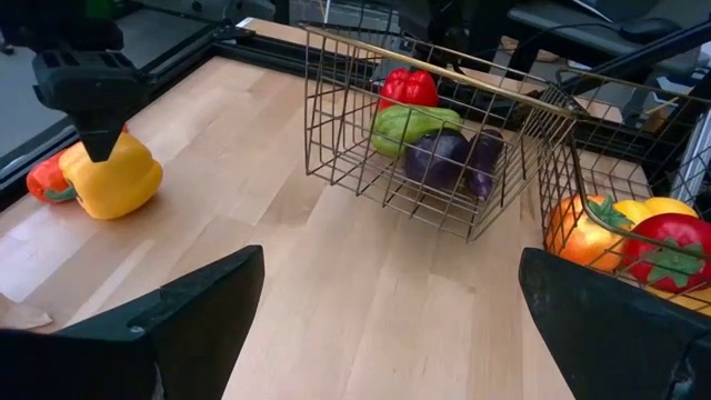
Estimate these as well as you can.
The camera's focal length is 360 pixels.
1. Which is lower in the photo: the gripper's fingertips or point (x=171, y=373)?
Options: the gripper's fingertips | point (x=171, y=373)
point (x=171, y=373)
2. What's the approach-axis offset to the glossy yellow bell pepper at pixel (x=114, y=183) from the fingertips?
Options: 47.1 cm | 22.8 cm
22.8 cm
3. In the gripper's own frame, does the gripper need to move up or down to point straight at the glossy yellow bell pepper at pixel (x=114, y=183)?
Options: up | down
down
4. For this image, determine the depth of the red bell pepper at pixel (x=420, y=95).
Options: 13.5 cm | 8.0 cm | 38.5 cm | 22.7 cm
38.5 cm
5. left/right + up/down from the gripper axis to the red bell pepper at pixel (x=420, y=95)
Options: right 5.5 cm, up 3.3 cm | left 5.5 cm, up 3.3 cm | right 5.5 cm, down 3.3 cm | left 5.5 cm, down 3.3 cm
right 5.5 cm, up 3.3 cm
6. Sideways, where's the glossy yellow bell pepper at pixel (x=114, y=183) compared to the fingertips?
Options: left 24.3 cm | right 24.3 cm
left 24.3 cm
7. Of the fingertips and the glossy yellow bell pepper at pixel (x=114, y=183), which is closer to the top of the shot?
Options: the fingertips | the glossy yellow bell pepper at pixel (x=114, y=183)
the glossy yellow bell pepper at pixel (x=114, y=183)
